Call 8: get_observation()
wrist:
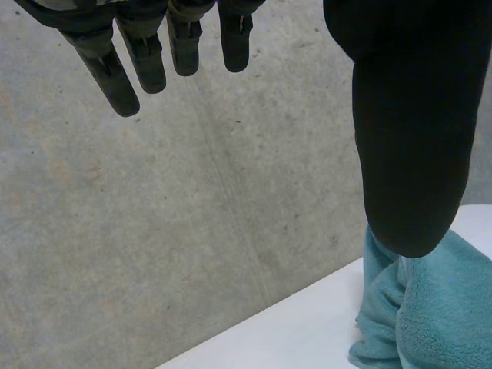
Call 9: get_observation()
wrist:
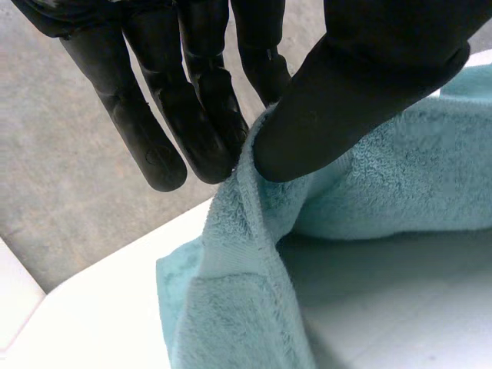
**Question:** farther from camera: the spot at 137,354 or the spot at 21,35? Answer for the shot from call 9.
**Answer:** The spot at 21,35.

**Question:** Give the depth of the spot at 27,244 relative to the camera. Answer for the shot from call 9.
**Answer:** I'd estimate 0.601 meters.

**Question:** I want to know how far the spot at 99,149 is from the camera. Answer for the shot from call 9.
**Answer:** 0.616 meters or so.

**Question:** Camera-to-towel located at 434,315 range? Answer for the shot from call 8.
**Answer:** Roughly 0.329 meters.

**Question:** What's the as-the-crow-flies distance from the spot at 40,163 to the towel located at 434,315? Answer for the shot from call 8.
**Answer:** That's roughly 0.668 meters.

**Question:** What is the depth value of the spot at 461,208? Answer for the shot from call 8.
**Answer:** 0.863 meters.

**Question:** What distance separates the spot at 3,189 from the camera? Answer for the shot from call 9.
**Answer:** I'd say 0.577 meters.

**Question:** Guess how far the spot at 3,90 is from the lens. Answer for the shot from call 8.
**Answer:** It's roughly 0.552 meters from the lens.

